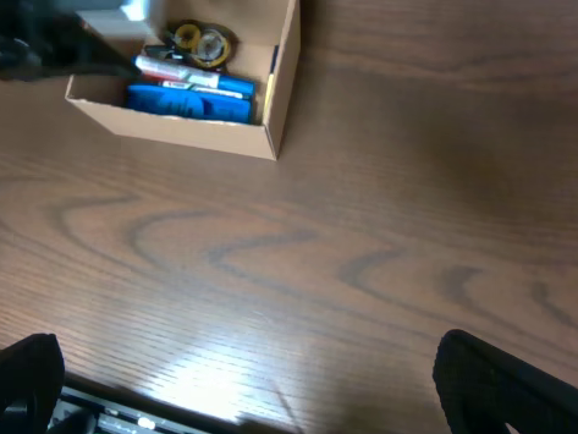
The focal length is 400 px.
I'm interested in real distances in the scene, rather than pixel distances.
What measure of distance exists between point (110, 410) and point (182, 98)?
1.063 feet

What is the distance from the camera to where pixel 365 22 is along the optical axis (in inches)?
17.38

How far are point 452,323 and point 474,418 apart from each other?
0.332 m

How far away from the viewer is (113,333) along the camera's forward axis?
0.402 m

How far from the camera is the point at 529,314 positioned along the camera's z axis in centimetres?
38.9

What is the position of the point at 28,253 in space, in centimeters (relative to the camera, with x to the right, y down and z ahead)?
(-29.6, 4.2, 41.9)

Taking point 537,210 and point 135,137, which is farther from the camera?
point 135,137

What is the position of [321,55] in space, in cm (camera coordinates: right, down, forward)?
(3.5, -17.6, 43.8)

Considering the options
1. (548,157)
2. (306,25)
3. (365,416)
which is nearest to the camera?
(365,416)

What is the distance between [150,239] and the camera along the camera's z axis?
0.415m

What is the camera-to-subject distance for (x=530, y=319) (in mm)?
388

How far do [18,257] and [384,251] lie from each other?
1.314 ft

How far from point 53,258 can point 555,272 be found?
0.509 meters

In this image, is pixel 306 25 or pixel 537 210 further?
pixel 306 25

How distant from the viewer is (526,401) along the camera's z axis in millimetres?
69

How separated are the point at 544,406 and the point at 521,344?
37.2cm

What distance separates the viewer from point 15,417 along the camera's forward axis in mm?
78

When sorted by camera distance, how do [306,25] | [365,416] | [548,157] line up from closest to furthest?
1. [365,416]
2. [548,157]
3. [306,25]

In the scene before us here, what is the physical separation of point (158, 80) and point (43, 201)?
7.58 inches

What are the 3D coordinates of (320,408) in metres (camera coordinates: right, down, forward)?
(0.029, 0.183, 0.383)

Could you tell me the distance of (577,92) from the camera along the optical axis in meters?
0.419

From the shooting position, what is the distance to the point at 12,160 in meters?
0.437

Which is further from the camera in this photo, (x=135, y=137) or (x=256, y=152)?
(x=135, y=137)
